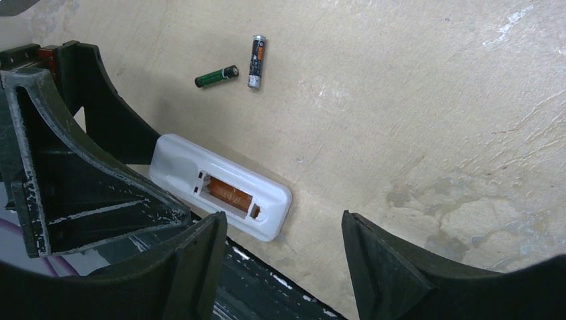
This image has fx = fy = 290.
distance from camera to pixel (x=126, y=21) (inches)	12.2
distance camera to pixel (x=538, y=155) (inches)	6.8
camera-to-pixel (x=295, y=233) distance (inches)	9.5
camera depth of pixel (x=331, y=281) (inches)	9.0
farther one between pixel (x=414, y=303) and pixel (x=30, y=193)	pixel (x=30, y=193)
camera range to pixel (x=139, y=33) (inches)	11.9
distance pixel (x=414, y=303) to pixel (x=331, y=281) (inches)	6.8
distance between pixel (x=139, y=33) and pixel (x=126, y=21) (inches)	1.0
